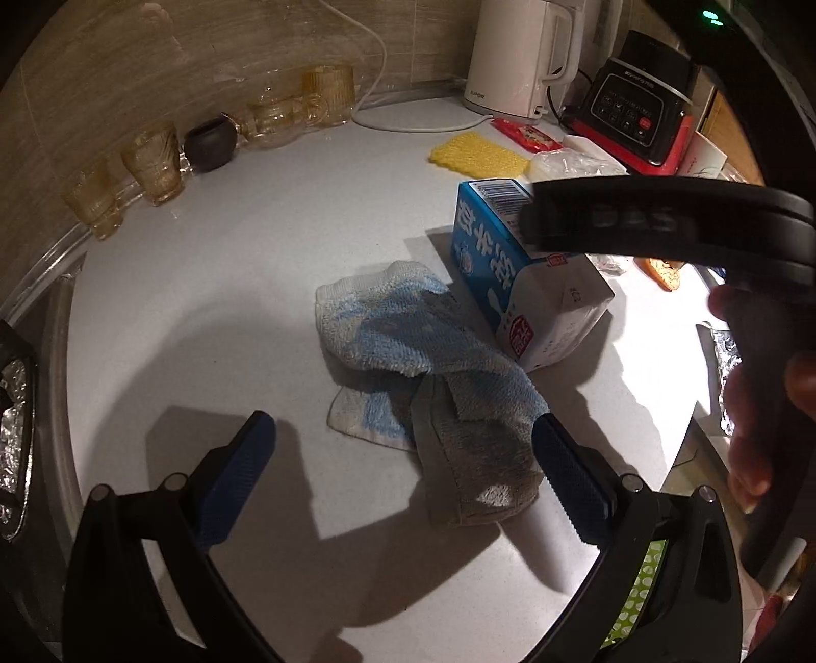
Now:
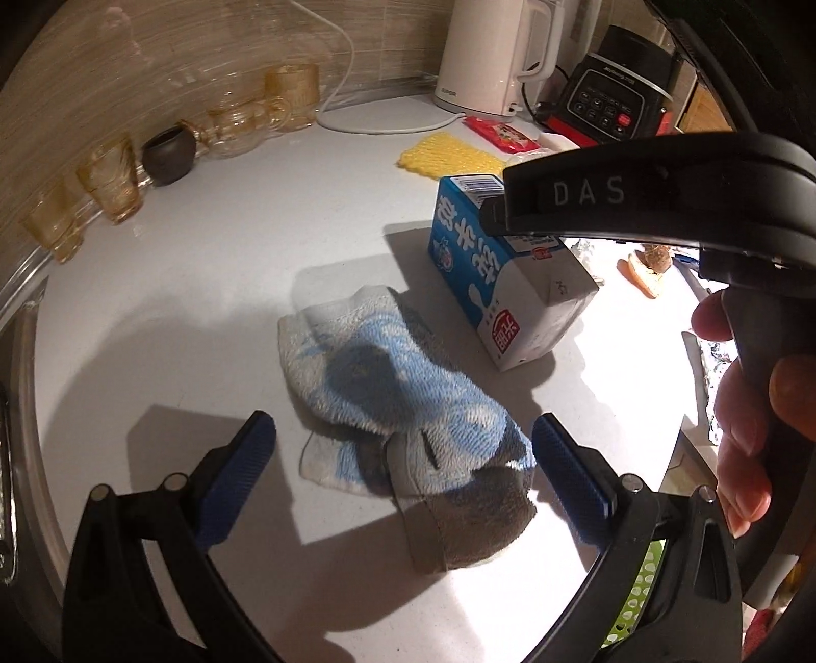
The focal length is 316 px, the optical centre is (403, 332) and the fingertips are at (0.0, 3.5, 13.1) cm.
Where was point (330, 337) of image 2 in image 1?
[364, 302]
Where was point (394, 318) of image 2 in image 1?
[423, 286]
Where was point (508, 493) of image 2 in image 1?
[522, 443]
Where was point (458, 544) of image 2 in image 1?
[472, 495]
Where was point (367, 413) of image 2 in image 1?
[396, 356]
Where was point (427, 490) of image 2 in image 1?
[446, 439]
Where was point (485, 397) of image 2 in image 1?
[503, 353]
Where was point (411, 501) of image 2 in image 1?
[430, 451]
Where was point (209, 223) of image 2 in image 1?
[250, 206]
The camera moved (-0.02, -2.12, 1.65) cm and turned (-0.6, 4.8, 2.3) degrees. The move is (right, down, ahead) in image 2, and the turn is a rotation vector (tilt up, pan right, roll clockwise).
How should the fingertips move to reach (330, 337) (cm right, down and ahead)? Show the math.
In image 1: (364, 302)
Lens distortion: small
Corrected for the turn = (364, 302) rotated by (0.6, -4.8, -2.3) degrees = (335, 300)
Parallax in y = 300 − 337 = -37 px
Pixels from centre = 300 − 332 = -32 px
Depth = (focal length × move down − pixels from centre × move ahead) ÷ parallax = (316 × (-2.12) − (-32) × 1.65) ÷ (-37) = (-669.92 − (-52.8)) ÷ (-37) = -617.12 ÷ (-37) = 16.7 cm
Right of the camera = (x − centre x) × depth ÷ focal length = (330 − 403) × 16.7 ÷ 316 = -3.9 cm
Down from the camera = (y − centre y) × depth ÷ focal length = (337 − 332) × 16.7 ÷ 316 = 0.3 cm
Offset = (right, down, depth) − fingertips = (-3.9, 0.3, 16.7) − (0.0, 3.5, 13.1) = (-3.9, -3.2, 3.6) cm
Would closing now pinch that exact spot? no
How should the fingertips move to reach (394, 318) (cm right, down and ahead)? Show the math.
In image 1: (423, 286)
Lens distortion: small
Corrected for the turn = (423, 286) rotated by (0.6, -4.8, -2.3) degrees = (395, 282)
Parallax in y = 282 − 318 = -36 px
Pixels from centre = 282 − 332 = -50 px
Depth = (focal length × move down − pixels from centre × move ahead) ÷ parallax = (316 × (-2.12) − (-50) × 1.65) ÷ (-36) = (-669.92 − (-82.5)) ÷ (-36) = -587.42 ÷ (-36) = 16.3 cm
Right of the camera = (x − centre x) × depth ÷ focal length = (394 − 403) × 16.3 ÷ 316 = -0.5 cm
Down from the camera = (y − centre y) × depth ÷ focal length = (318 − 332) × 16.3 ÷ 316 = -0.7 cm
Offset = (right, down, depth) − fingertips = (-0.5, -0.7, 16.3) − (0.0, 3.5, 13.1) = (-0.5, -4.2, 3.2) cm
Would closing now pinch that exact spot? no
